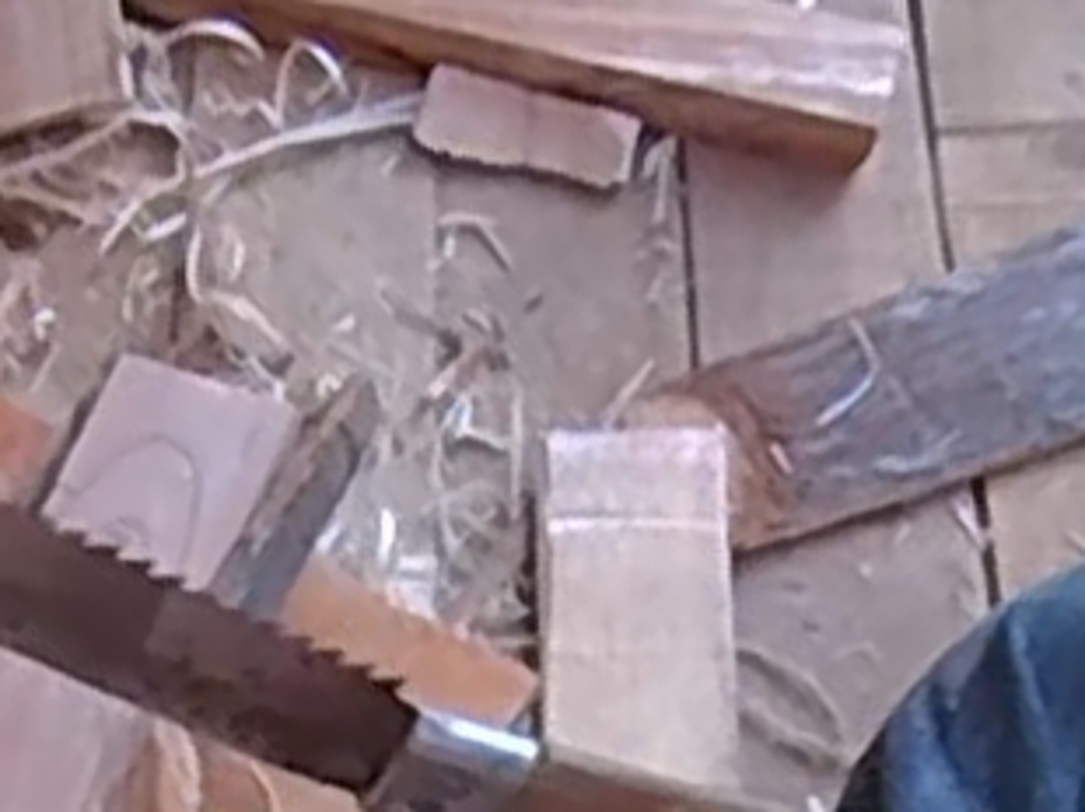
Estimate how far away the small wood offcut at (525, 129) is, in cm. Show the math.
Edges: (418, 106), (635, 163)
Physical size ≈ 8.1 cm
Size in pixels = √((635 - 418)² + (163 - 106)²) = 224 px
Focal length ≈ 2150 px
Distance = focal length × physical size / size in pixels = 2150 × 8.1 / 224 = 77.7 cm
